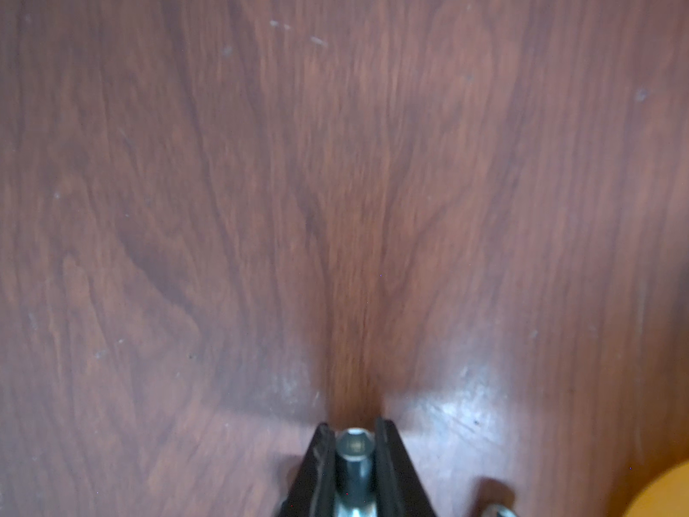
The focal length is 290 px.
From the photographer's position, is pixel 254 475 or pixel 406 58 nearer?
pixel 406 58

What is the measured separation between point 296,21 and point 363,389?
0.347ft

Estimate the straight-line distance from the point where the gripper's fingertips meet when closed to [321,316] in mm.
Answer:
36

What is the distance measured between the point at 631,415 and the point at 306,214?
121mm

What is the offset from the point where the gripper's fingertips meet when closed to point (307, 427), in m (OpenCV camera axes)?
(-0.018, 0.005, 0.009)

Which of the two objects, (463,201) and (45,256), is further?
(45,256)

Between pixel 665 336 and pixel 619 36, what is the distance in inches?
3.20

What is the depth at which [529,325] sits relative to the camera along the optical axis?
8.7cm

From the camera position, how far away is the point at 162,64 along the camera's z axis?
3.44 inches

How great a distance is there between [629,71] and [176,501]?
7.99 inches

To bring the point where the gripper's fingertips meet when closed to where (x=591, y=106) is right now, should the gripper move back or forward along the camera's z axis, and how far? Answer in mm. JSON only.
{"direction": "back", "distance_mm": 19}

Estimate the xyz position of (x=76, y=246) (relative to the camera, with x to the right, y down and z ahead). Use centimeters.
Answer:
(-9.0, -0.4, 10.2)

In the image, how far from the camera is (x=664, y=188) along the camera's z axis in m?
0.076

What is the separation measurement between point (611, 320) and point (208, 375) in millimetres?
134

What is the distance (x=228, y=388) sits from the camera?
10.5 cm

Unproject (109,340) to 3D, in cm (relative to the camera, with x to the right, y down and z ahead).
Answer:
(-8.4, 2.8, 10.8)

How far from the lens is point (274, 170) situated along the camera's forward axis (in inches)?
3.50

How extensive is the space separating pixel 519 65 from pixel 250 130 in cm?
7.6

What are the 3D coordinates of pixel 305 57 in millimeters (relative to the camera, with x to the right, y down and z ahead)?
(-11, -52, 82)

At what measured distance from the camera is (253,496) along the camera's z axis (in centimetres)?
11.3

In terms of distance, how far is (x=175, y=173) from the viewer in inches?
3.66

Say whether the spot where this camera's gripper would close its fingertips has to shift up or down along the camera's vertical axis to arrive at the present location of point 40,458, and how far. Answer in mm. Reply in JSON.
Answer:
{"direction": "down", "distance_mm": 25}

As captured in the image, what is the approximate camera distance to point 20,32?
0.299ft

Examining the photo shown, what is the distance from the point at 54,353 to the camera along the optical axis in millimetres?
112
